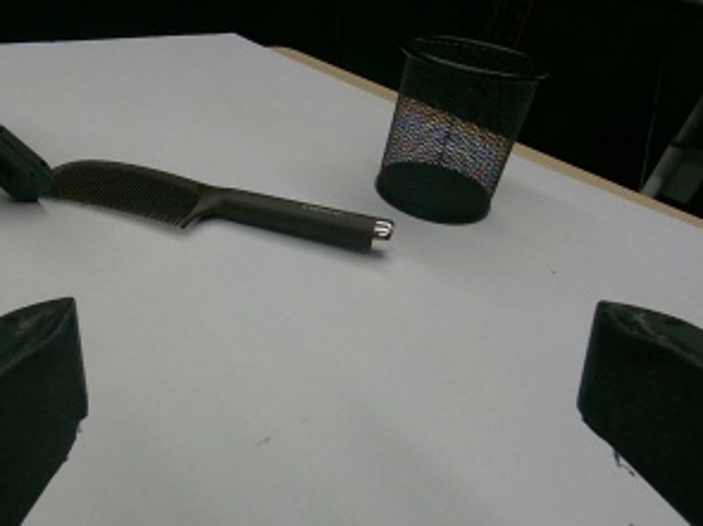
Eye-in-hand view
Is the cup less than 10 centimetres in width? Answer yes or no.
yes
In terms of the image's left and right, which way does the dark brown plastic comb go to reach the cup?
right
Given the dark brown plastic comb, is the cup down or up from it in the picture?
up
